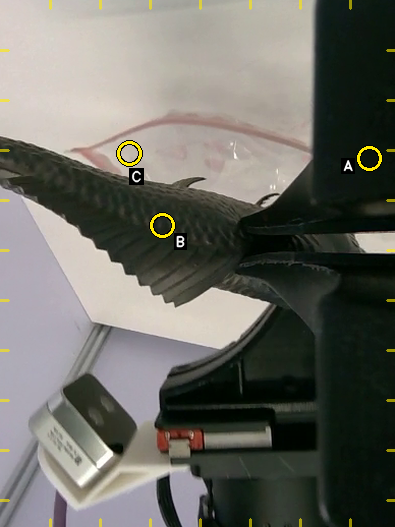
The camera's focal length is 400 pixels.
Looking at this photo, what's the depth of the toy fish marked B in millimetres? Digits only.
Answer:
124
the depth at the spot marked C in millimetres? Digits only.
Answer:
503
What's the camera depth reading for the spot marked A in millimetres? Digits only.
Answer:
35
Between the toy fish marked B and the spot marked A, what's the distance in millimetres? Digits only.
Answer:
93
